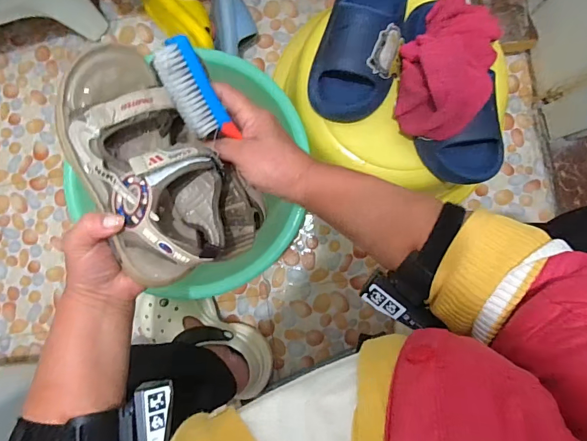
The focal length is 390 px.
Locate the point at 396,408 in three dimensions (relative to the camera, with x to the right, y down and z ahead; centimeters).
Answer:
(5.3, 9.7, 20.2)

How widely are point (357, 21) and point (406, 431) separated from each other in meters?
0.486

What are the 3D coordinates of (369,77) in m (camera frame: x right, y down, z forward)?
(0.108, -0.202, 0.532)

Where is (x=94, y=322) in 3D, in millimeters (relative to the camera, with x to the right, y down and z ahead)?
(-178, 90, 356)

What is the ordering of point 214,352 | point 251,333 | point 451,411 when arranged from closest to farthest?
point 451,411 < point 214,352 < point 251,333

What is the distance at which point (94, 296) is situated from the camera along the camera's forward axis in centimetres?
36.5

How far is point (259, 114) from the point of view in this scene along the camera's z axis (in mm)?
353

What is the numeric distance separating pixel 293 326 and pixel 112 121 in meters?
0.550

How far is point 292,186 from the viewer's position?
0.349m

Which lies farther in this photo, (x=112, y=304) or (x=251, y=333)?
(x=251, y=333)

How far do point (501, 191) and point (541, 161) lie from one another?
0.095 meters

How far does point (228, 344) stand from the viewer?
26.48 inches

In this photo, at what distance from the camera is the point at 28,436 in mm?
311

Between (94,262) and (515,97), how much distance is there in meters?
0.781

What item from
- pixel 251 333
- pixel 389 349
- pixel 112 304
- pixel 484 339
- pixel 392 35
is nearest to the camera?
pixel 389 349

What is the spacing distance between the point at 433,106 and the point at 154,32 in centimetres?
59.3

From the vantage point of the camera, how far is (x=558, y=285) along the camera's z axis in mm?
262

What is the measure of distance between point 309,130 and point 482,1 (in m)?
0.442

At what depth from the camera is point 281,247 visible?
609 millimetres

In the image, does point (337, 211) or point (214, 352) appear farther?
point (214, 352)

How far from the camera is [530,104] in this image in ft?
2.393

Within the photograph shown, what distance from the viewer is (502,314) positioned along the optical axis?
282 millimetres

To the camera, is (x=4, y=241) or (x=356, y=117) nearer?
(x=356, y=117)
